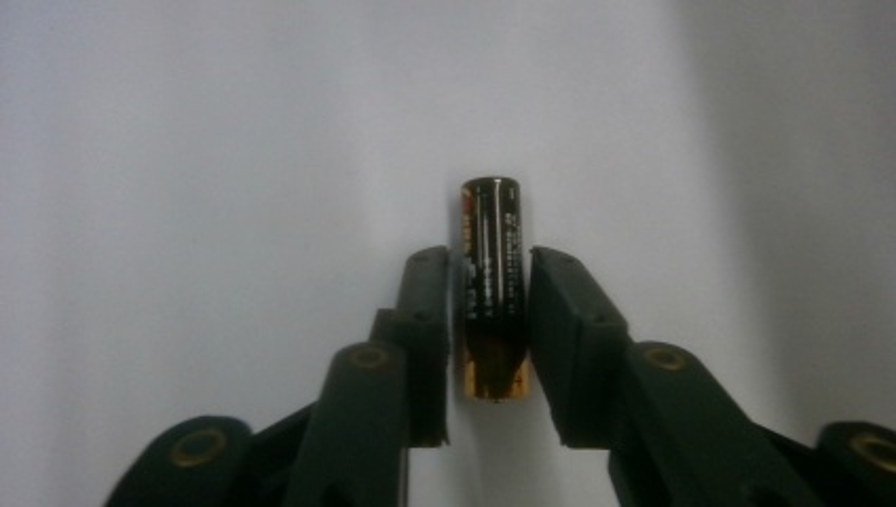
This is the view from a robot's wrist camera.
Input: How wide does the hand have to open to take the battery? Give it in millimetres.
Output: 13
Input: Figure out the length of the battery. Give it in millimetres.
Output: 48
